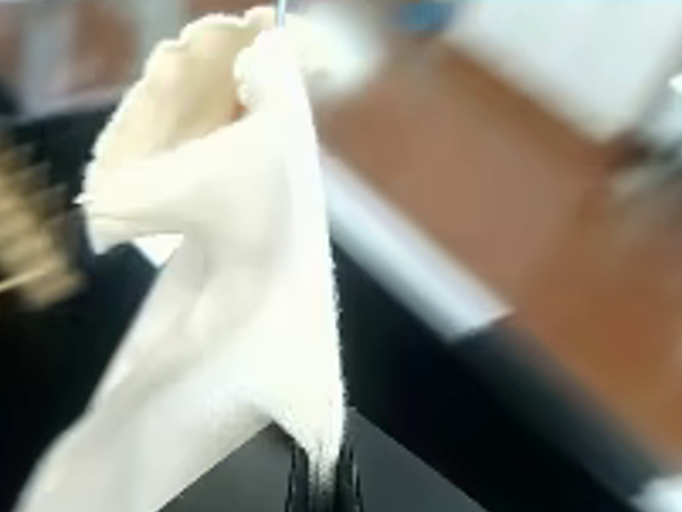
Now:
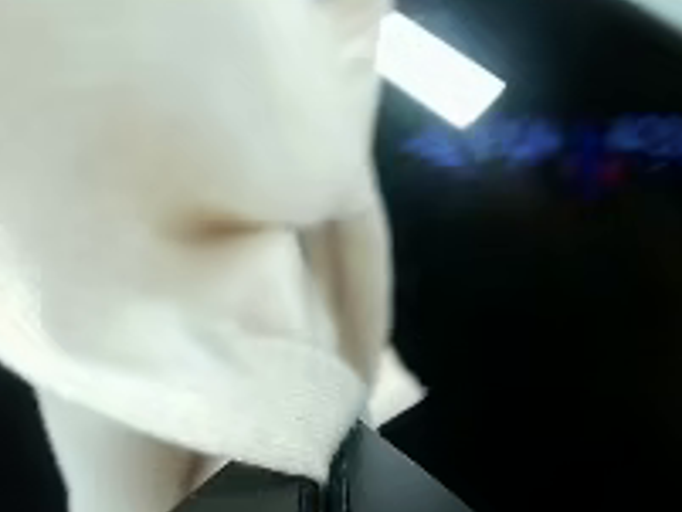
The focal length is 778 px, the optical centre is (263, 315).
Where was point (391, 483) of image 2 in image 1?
on the gripper
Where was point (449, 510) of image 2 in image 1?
on the gripper
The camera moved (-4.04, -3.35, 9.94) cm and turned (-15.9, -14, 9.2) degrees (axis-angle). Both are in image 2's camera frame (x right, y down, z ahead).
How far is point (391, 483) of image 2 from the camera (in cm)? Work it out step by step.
Same point in image 1: it moves with the camera, so can't triangulate
Depth ≈ 12.8 cm
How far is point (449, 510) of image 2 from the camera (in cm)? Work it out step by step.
Same point in image 1: it moves with the camera, so can't triangulate
Depth ≈ 12.1 cm
